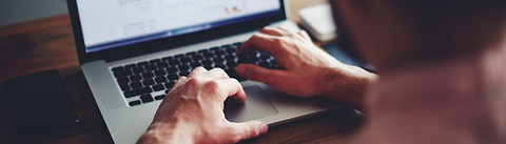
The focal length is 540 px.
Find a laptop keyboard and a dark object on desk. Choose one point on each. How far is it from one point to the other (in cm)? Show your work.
Laptop keyboard: at (176, 67), depth ≈ 86.7 cm
Dark object on desk: at (40, 102), depth ≈ 76.7 cm
Offset across the image ≈ 18.7 cm
Depth offset = 86.7 − 76.7 = 10.0 cm
Distance = √(offset across the image² + depth offset²) = √(18.7² + 10.0²) = 21.2 cm
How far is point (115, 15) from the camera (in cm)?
86.2
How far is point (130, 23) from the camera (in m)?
0.877
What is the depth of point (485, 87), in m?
0.517
